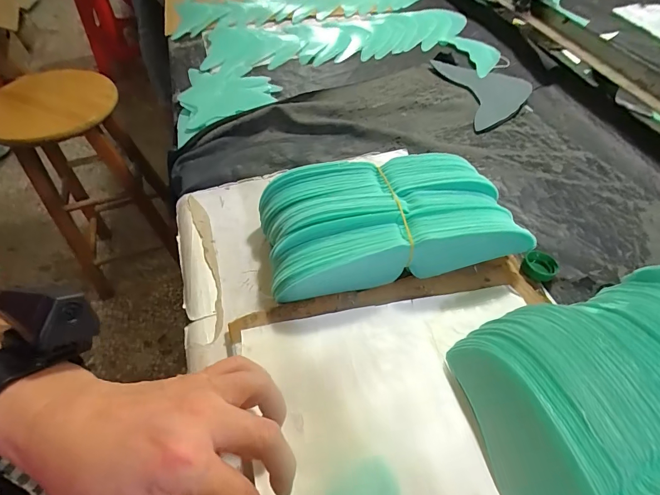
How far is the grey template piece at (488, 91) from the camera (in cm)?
57.1
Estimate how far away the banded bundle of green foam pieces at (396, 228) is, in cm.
36.5
